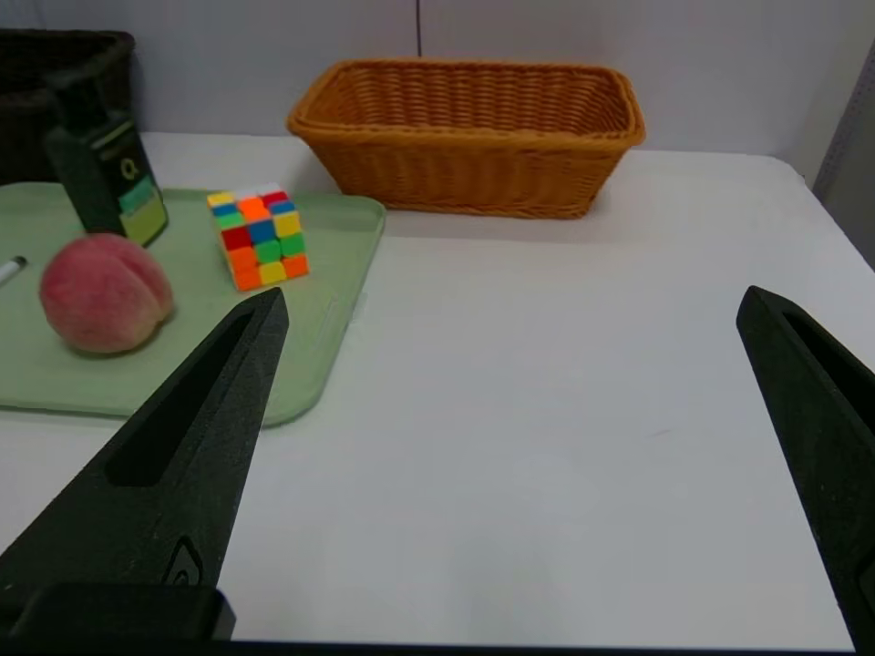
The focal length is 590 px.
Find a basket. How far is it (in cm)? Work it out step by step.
Pixel: (468, 138)
Edge pixels: (290, 131), (636, 144)
Size in pixels = √((636 − 290)² + (144 − 131)²) = 346 px
Physical size ≈ 26.7 cm
Distance = focal length × physical size ÷ size in pixels = 590 × 26.7 ÷ 346 = 45.5 cm
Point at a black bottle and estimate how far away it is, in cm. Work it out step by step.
Pixel: (96, 153)
Edge pixels: (58, 178), (140, 140)
Size in pixels = √((140 − 58)² + (178 − 140)²) = 90 px
Physical size ≈ 6.5 cm
Distance = focal length × physical size ÷ size in pixels = 590 × 6.5 ÷ 90 = 42.6 cm
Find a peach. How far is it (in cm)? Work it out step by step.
Pixel: (104, 292)
Edge pixels: (62, 336), (147, 251)
Size in pixels = √((147 − 62)² + (336 − 251)²) = 120 px
Physical size ≈ 7.1 cm
Distance = focal length × physical size ÷ size in pixels = 590 × 7.1 ÷ 120 = 34.9 cm
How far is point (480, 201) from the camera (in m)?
0.518
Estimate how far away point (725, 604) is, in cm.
26.4
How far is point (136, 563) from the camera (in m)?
0.063
